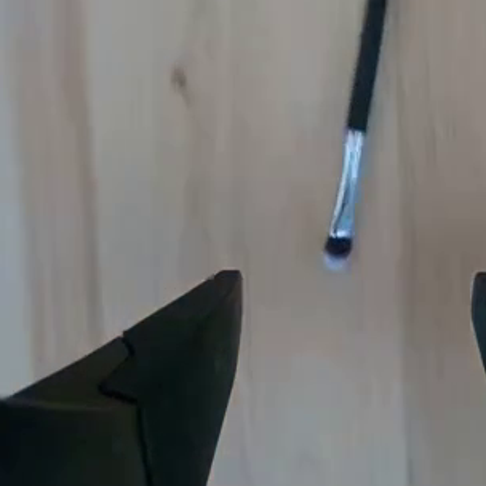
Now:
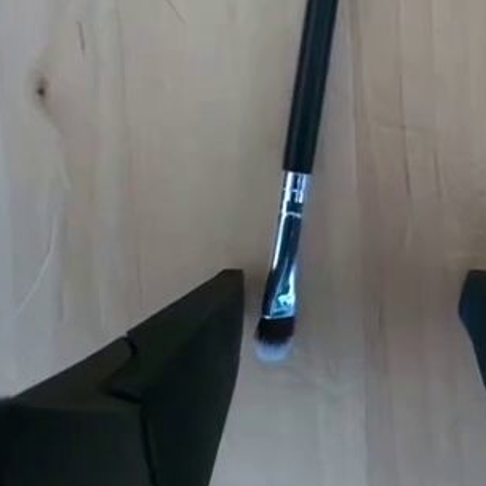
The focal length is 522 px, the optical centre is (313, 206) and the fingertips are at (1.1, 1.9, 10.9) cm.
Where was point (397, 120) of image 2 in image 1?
[425, 97]
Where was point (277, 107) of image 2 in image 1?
[343, 87]
